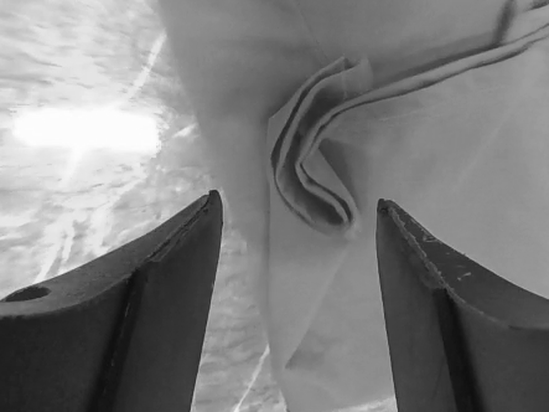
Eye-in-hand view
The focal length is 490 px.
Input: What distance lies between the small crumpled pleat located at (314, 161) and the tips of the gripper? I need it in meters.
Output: 0.065
